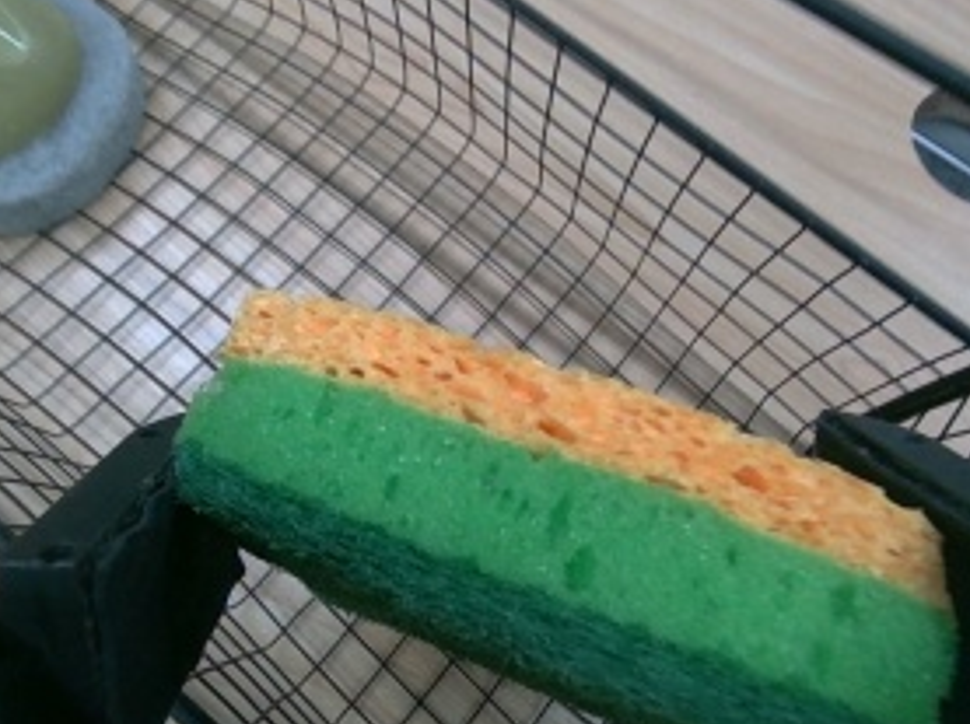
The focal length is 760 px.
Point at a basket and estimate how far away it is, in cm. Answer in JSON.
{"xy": [404, 159], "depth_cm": 23.6}
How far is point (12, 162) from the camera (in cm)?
20.4
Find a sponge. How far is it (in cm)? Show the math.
Location: (509, 505)
Edges: (209, 387), (947, 682)
Span in pixels = sqrt((947 - 209)^2 + (682 - 387)^2) = 795 px
True span: about 6.9 cm
Distance = focal length * true span / span in pixels = 760 * 6.9 / 795 = 6.6 cm
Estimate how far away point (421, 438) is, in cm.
6.6
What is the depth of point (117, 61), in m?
0.218
